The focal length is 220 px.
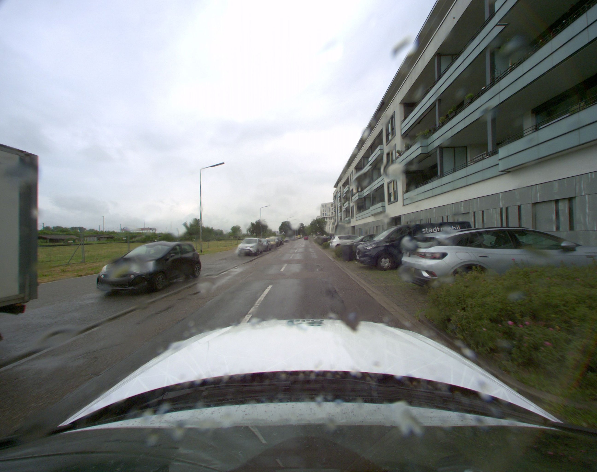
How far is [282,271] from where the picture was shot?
33.2ft

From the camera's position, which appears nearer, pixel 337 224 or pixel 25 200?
pixel 25 200

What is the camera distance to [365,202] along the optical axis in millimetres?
38538

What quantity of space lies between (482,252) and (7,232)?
27.0 feet

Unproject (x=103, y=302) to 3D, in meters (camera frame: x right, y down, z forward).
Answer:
(-5.40, 1.81, 6.06)

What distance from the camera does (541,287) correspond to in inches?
109

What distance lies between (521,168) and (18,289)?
16.2 meters

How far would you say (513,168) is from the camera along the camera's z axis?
10.4 metres

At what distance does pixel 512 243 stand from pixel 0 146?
29.7 ft

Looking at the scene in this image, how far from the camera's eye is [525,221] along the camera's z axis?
10094mm

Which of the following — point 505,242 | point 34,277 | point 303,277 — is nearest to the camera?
point 34,277

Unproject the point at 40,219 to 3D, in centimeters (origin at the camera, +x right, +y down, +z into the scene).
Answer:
(-406, -24, 347)

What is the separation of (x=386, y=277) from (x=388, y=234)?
238 centimetres

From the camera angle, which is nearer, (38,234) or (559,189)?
(38,234)

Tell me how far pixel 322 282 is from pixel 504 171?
10640mm

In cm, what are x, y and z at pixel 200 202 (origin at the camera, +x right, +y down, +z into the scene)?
(-1002, -311, 2195)

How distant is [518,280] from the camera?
342cm

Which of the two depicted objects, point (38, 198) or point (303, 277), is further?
point (303, 277)

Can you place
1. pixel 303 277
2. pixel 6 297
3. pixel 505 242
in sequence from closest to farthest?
1. pixel 6 297
2. pixel 505 242
3. pixel 303 277

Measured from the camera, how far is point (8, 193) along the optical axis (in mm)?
3184

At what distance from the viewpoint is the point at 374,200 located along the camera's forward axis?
38.5 m

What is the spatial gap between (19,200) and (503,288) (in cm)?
692

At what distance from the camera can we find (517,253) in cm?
474
